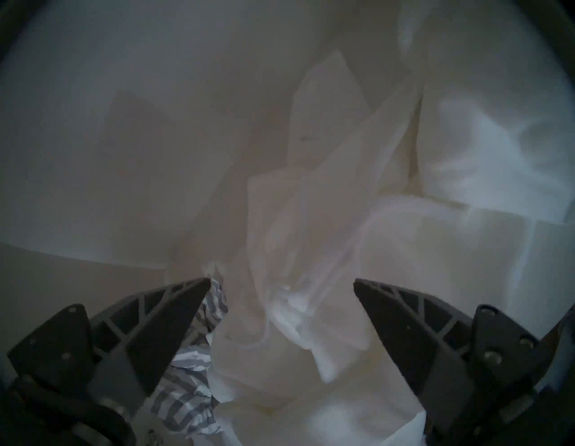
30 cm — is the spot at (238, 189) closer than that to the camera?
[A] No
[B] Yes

A

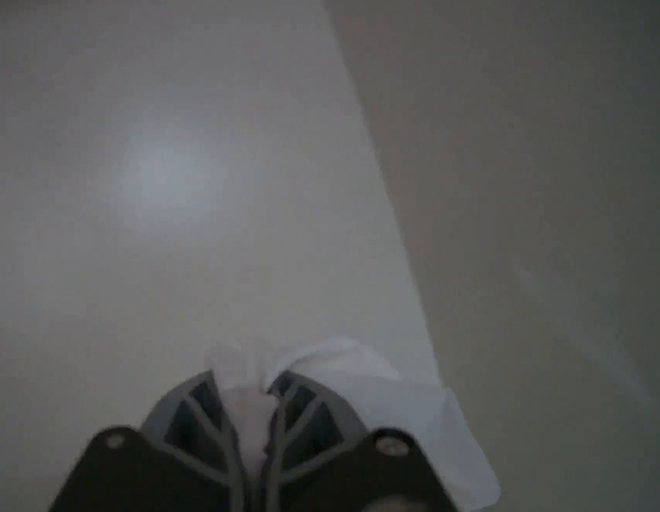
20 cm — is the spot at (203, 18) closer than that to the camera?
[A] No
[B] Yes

A

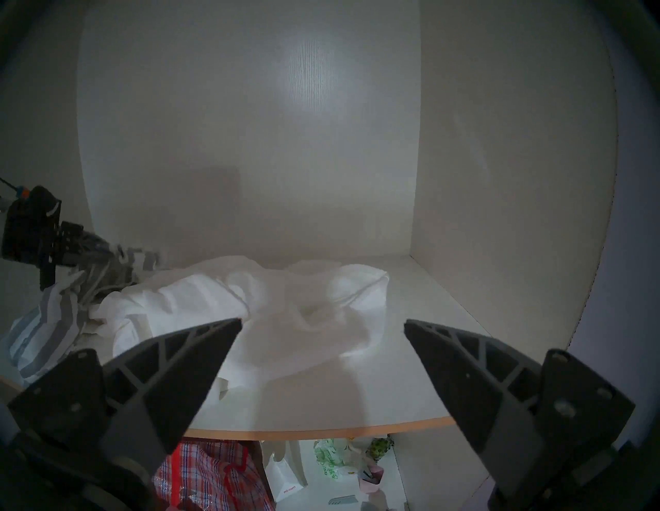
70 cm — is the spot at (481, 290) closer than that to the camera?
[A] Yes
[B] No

A

